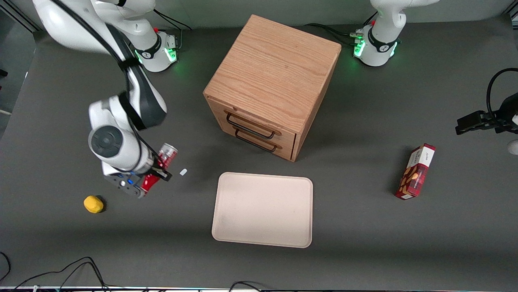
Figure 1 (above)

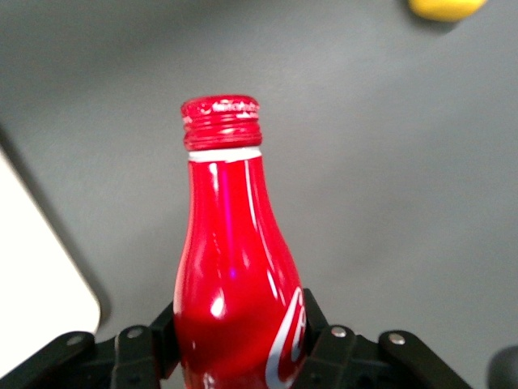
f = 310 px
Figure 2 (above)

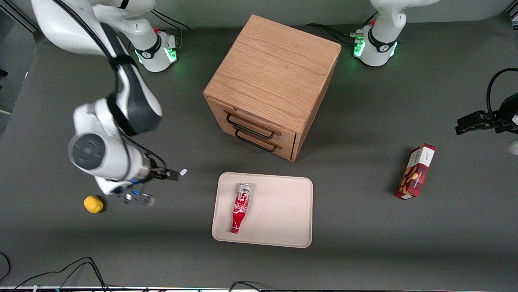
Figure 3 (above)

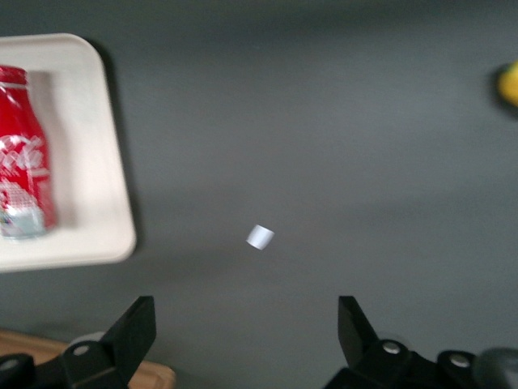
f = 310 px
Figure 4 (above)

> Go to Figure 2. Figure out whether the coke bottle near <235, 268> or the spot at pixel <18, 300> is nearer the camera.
Looks like the coke bottle near <235, 268>.
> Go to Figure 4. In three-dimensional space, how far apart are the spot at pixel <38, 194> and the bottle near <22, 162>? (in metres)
I'd say 0.038 meters.
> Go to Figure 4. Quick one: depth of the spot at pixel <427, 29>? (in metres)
Close to 0.353 meters.
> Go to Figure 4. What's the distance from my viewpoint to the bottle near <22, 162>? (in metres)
Roughly 0.325 meters.
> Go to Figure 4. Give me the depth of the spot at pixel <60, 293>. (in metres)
Its depth is about 0.407 meters.
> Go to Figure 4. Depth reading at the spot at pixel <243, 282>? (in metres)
It's about 0.414 meters away.
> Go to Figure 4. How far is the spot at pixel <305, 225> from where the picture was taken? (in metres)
The spot at pixel <305, 225> sits about 0.405 meters away.
